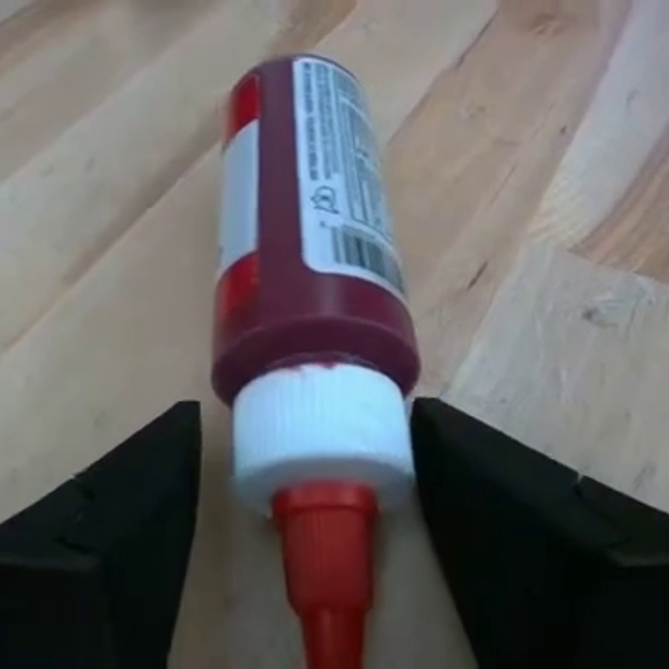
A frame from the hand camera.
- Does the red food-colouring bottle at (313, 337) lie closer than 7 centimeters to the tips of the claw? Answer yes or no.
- Yes
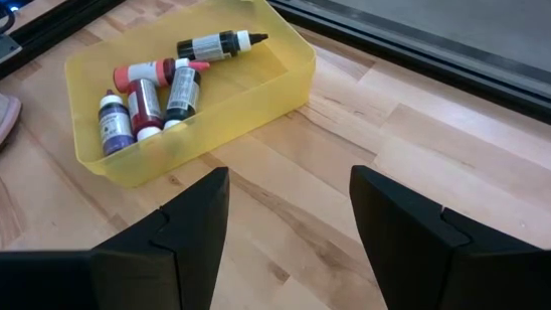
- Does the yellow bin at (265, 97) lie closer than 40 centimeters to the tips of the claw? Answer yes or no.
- Yes
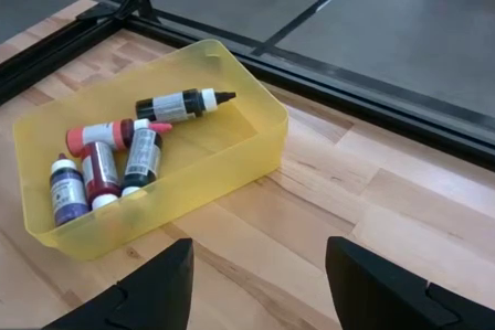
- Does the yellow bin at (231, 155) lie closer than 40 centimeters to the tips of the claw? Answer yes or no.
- Yes
